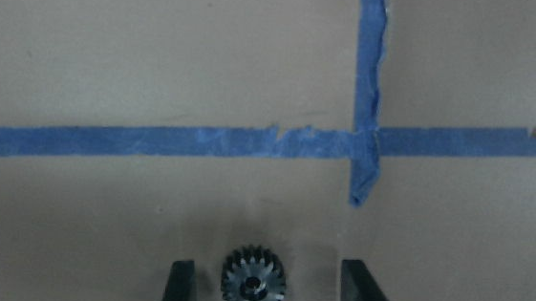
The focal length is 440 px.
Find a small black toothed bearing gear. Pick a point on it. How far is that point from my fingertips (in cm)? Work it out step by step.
Where the fingertips would meet: at (267, 283), depth ~ 16.0 cm
Small black toothed bearing gear: at (252, 270), depth ~ 15.0 cm
Ahead = object depth - fingertip depth = 15.0 - 16.0 = -1.0 cm
Right of the fingertips ~ -0.6 cm
Down from the fingertips ~ -0.8 cm
Total distance = sqrt(ahead**2 + right**2 + down**2) = sqrt((-1.0)**2 + (-0.6)**2 + (-0.8)**2) = 1.4 cm
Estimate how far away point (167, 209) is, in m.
0.154
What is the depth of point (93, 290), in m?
0.159
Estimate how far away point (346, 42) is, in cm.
14.6
